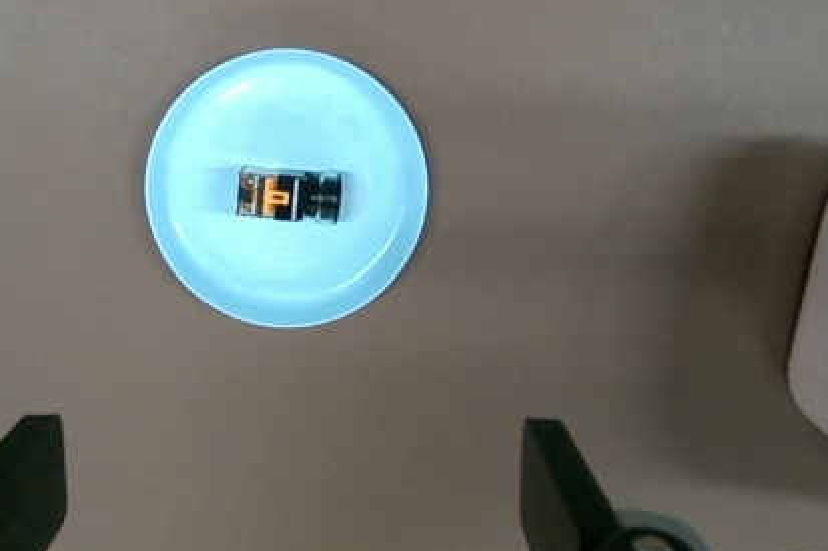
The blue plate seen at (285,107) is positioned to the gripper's left.
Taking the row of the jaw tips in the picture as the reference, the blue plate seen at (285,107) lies above it.
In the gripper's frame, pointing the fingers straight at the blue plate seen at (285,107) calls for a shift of 28 mm left and 71 mm up.
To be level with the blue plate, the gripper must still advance 359 mm.
